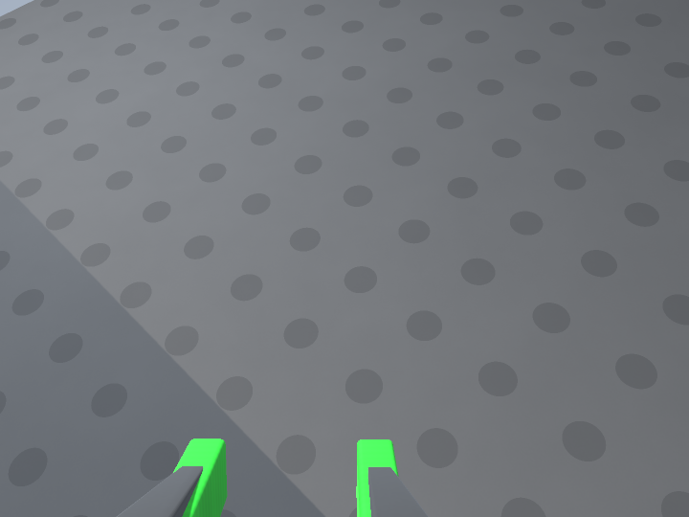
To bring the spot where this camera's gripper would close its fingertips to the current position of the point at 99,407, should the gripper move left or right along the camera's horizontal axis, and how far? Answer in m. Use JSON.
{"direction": "left", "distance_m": 0.105}

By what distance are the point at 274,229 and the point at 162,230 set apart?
67 millimetres

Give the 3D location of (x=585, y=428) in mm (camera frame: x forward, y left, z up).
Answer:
(251, -101, -71)

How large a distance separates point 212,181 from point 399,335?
0.522 ft

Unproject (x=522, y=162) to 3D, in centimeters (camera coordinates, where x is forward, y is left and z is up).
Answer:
(35.1, -10.4, 5.7)

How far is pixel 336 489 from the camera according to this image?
246mm

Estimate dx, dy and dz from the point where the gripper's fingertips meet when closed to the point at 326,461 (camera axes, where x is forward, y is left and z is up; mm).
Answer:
(136, -3, -45)

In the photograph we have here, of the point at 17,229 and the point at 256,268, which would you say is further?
the point at 17,229

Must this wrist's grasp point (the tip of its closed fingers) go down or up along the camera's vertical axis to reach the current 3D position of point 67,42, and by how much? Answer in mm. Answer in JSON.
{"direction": "up", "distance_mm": 219}

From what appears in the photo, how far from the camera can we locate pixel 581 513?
0.231m

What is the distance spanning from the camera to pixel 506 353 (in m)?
0.276

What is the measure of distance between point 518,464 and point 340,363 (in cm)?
8.9

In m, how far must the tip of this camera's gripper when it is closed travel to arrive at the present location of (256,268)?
0.211

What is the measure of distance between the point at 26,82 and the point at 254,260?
27.3 centimetres

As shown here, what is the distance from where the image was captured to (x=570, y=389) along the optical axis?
262 mm

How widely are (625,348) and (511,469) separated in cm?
8.0

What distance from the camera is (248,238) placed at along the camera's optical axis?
33.6cm

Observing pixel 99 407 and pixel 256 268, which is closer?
pixel 99 407

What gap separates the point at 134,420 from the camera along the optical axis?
27.4 centimetres

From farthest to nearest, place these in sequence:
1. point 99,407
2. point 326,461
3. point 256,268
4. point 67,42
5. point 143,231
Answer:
point 67,42
point 143,231
point 256,268
point 99,407
point 326,461

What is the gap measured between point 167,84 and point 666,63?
0.345 meters

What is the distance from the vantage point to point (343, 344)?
0.945 feet

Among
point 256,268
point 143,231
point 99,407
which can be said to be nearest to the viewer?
point 99,407

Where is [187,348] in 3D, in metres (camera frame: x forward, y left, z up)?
(0.296, 0.078, -0.044)

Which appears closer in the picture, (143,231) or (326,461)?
(326,461)

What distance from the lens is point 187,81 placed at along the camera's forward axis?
0.438 metres

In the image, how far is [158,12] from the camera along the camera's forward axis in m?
0.505
